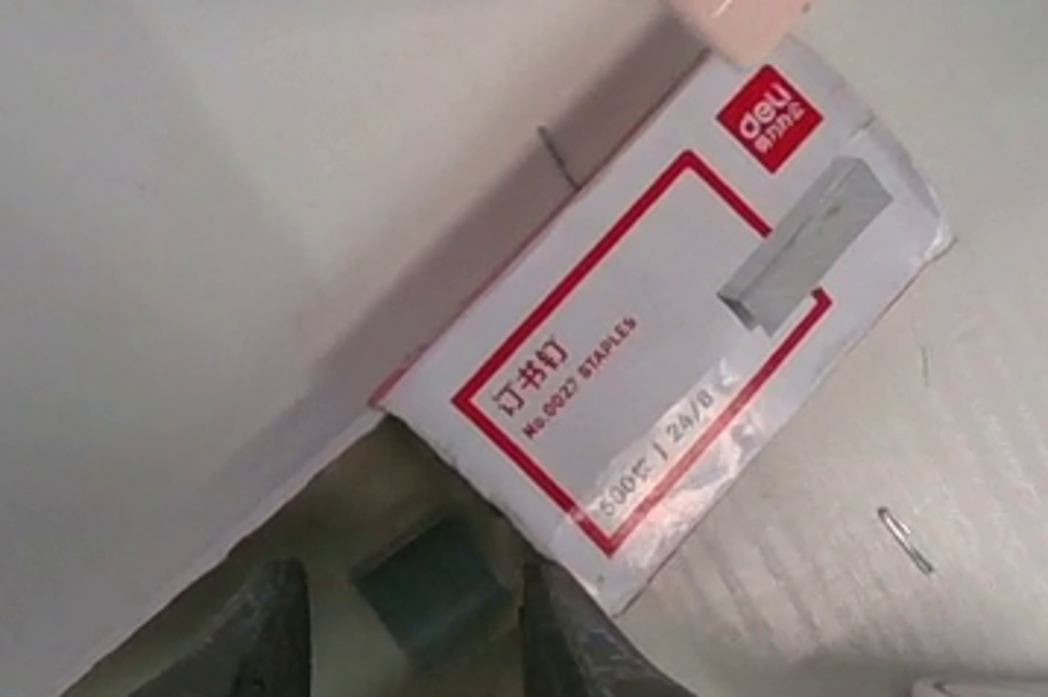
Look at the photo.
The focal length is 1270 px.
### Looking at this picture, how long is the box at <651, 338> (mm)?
68 mm

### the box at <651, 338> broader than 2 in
no

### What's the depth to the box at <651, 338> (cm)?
15.0 cm

